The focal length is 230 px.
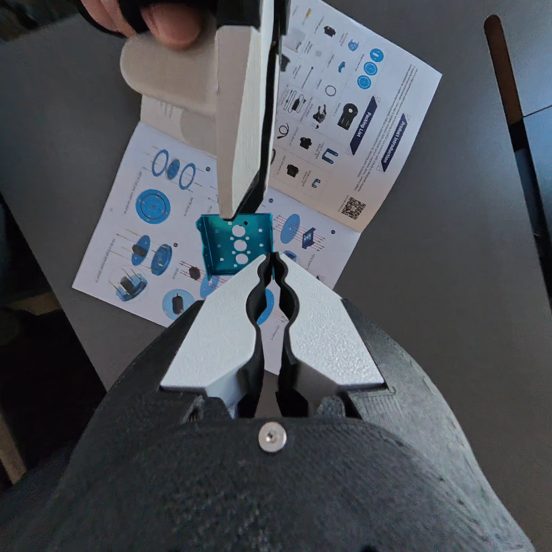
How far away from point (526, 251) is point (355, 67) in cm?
31.1

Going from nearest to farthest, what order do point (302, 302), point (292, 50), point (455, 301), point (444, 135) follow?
1. point (302, 302)
2. point (292, 50)
3. point (444, 135)
4. point (455, 301)

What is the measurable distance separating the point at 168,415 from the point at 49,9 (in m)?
1.532

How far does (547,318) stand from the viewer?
0.311 metres

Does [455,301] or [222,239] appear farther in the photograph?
[455,301]

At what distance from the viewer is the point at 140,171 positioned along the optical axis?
26.6cm

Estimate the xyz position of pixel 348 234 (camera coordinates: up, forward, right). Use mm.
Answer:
(51, 285, 89)

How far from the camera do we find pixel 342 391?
63 millimetres

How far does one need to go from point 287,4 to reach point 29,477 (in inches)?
20.70

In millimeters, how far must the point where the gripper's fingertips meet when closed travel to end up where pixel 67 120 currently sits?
298

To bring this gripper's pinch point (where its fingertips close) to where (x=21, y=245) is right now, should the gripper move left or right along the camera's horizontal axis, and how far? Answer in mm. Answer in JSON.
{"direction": "left", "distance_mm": 316}

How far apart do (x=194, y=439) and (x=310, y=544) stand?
1.08 inches

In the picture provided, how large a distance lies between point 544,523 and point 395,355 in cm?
58.1

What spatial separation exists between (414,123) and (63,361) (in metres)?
0.863

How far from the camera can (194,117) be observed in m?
0.144

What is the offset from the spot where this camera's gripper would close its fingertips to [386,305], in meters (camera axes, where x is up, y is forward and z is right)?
(-0.052, 0.145, 0.144)

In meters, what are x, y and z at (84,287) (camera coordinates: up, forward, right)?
(-0.014, 0.278, -0.230)

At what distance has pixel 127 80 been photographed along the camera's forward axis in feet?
0.311

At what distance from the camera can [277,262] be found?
12.4 cm

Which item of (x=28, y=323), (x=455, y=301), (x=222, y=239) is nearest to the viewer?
(x=222, y=239)

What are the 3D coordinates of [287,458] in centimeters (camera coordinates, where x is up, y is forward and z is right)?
(-3.7, 4.7, 0.2)

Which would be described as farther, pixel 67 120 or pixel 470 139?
pixel 470 139

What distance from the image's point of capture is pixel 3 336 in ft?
1.436

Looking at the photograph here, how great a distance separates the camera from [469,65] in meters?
0.269

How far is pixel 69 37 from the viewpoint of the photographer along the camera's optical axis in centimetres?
24.7

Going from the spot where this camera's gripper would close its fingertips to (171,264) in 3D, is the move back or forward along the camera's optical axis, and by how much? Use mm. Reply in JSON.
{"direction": "forward", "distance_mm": 127}

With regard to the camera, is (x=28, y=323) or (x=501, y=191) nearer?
(x=501, y=191)
